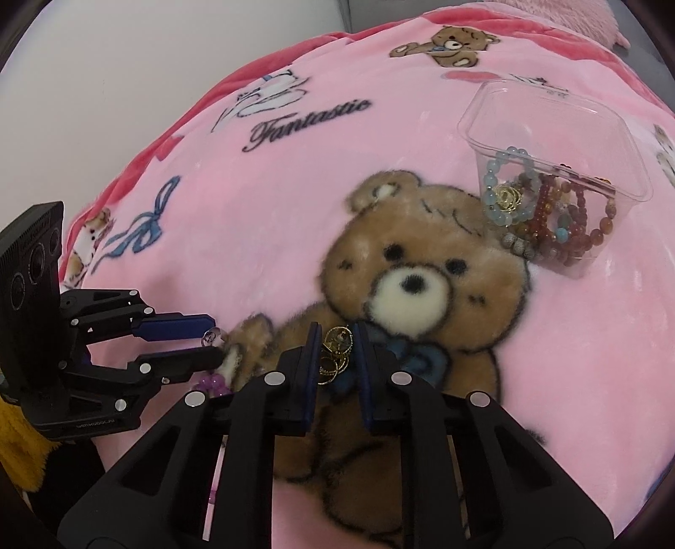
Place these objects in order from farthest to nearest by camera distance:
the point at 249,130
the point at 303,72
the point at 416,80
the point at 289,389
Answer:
the point at 303,72, the point at 249,130, the point at 416,80, the point at 289,389

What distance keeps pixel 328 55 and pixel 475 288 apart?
1.969ft

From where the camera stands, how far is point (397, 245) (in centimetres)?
14.8

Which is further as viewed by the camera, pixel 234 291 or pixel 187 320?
pixel 234 291

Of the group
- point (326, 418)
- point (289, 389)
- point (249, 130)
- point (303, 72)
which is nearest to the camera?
point (289, 389)

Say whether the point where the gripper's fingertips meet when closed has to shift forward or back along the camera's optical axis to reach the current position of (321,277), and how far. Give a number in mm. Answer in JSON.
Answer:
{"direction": "forward", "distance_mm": 24}

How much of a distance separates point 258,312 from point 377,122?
8.27 inches

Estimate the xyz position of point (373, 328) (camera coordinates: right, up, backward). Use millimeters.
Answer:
(19, -30, -125)

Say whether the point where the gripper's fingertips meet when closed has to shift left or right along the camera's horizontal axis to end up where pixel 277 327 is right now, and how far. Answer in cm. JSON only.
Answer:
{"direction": "left", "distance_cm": 3.4}

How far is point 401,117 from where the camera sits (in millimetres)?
223

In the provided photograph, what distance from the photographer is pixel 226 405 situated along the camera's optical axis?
70mm

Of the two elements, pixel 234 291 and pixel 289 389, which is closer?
pixel 289 389

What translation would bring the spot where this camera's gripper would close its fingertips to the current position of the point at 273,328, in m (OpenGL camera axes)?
(-0.037, 0.001, -0.013)

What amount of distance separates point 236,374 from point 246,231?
11.6 cm

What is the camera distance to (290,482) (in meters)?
0.091

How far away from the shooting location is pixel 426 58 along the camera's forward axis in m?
0.305

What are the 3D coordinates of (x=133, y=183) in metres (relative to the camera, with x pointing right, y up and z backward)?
(-0.463, 0.191, -0.437)

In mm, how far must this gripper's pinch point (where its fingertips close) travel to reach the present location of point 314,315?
20

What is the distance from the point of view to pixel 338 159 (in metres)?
0.215

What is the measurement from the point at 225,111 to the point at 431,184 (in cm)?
44.3

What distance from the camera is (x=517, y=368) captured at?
0.090m

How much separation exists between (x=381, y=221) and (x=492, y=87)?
250 mm

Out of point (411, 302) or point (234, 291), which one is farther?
point (234, 291)

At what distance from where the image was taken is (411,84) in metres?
0.259

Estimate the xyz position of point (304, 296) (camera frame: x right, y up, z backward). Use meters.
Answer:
(-0.018, -0.017, -0.149)

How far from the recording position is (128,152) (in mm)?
571

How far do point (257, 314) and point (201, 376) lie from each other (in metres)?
0.056
